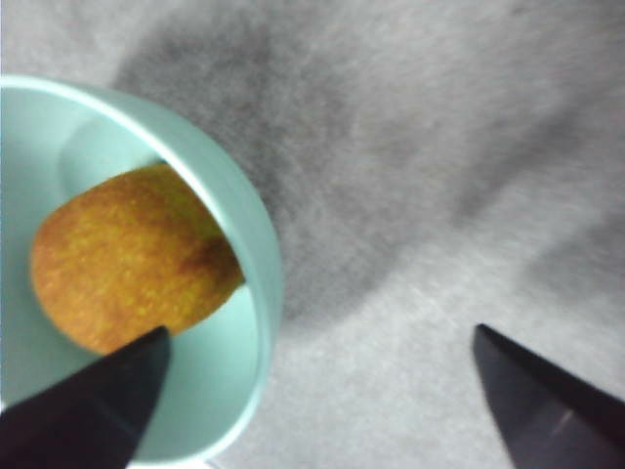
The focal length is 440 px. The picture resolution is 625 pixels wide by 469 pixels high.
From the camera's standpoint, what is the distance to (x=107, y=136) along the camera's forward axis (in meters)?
0.15

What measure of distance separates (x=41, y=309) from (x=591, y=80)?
19.4cm

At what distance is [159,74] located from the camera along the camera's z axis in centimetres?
15.0

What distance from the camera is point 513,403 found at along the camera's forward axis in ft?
0.33

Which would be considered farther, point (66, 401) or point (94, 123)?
point (94, 123)

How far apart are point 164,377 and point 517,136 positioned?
4.74 inches

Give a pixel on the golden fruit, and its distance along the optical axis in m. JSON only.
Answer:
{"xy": [132, 258], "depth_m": 0.125}

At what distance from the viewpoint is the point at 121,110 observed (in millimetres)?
96

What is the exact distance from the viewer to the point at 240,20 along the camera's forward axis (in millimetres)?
136

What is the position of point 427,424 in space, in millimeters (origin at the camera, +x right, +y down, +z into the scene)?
(42, 76, 175)

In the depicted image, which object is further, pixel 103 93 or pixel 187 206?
pixel 187 206

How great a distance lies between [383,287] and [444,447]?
7.4 cm

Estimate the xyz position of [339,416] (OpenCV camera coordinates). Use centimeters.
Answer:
(0.8, 7.7, 18.6)

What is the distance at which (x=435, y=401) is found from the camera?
17.0 centimetres

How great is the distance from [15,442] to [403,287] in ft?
0.38

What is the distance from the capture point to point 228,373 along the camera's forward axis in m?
0.15

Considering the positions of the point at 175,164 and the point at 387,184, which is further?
the point at 387,184

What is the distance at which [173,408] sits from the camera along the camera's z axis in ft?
0.50
